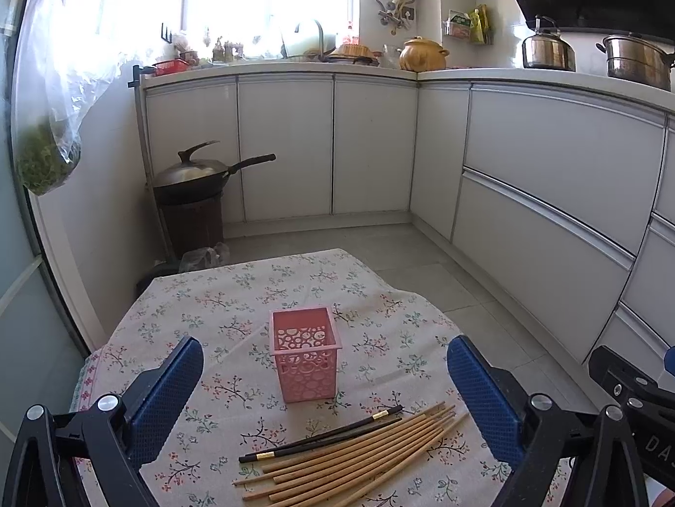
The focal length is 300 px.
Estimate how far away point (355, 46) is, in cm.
123.1
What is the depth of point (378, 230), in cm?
147.0
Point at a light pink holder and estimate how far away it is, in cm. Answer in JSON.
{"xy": [306, 357], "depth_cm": 31.1}
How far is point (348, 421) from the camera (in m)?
0.327
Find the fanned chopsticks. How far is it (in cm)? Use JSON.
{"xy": [351, 465], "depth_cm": 27.2}
